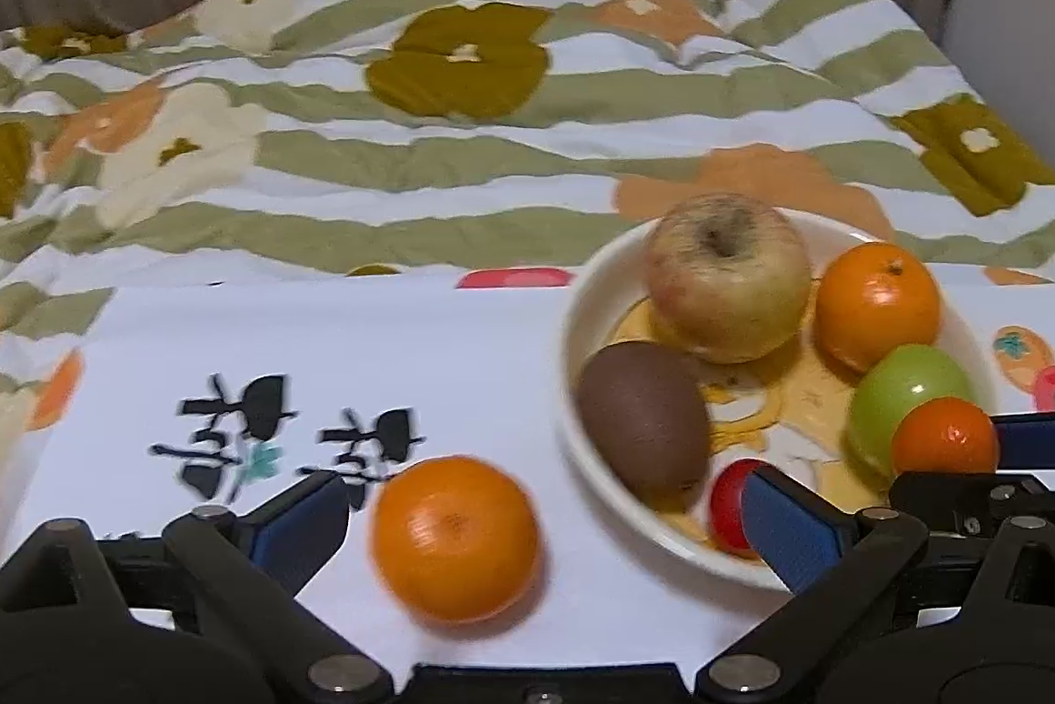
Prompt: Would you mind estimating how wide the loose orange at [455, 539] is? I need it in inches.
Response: 2.3 in or so.

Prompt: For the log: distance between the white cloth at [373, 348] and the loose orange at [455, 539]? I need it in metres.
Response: It's about 0.137 m.

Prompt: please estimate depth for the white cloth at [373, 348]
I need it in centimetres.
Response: That's 31.9 cm.

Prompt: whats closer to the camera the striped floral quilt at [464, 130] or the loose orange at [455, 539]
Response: The loose orange is nearer.

